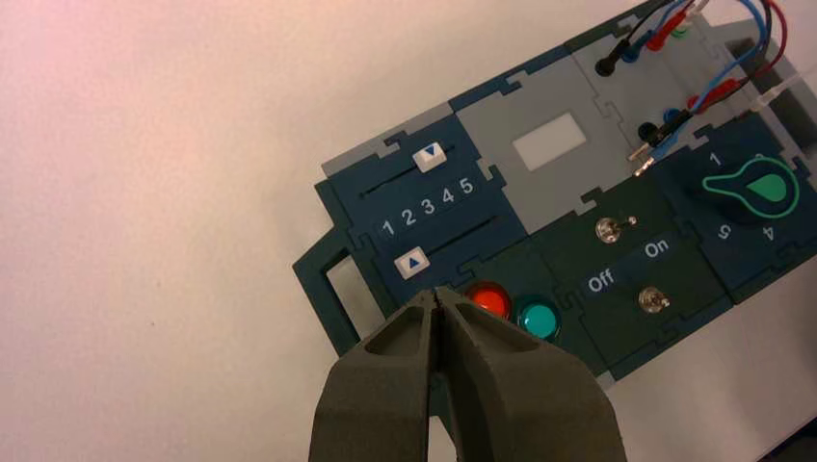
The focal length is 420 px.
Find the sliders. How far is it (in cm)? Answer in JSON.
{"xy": [412, 262], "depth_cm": 27.0}
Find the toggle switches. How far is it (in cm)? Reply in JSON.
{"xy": [653, 300], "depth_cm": 27.8}
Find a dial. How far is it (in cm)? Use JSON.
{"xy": [767, 189], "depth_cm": 27.2}
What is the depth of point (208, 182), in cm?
34.2
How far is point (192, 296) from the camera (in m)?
0.328
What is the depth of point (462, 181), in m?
0.286
